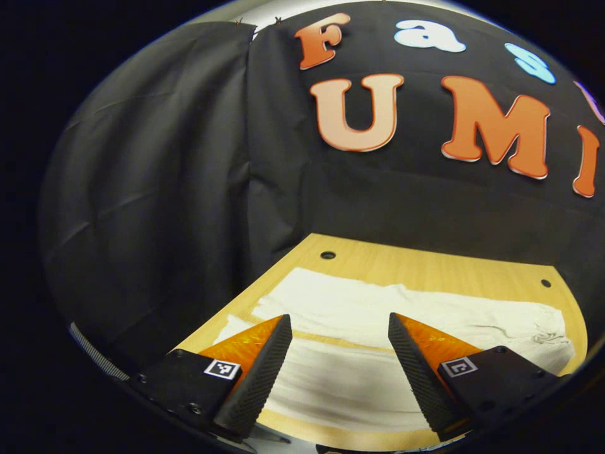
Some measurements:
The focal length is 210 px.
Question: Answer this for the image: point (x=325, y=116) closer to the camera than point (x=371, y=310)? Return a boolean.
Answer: False

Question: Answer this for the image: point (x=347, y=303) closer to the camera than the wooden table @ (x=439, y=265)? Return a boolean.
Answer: True

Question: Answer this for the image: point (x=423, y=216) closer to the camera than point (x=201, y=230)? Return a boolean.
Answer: True

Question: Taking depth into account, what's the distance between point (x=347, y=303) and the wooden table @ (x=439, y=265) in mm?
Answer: 389mm

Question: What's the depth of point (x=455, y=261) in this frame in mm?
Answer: 574mm

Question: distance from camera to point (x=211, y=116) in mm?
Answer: 551mm

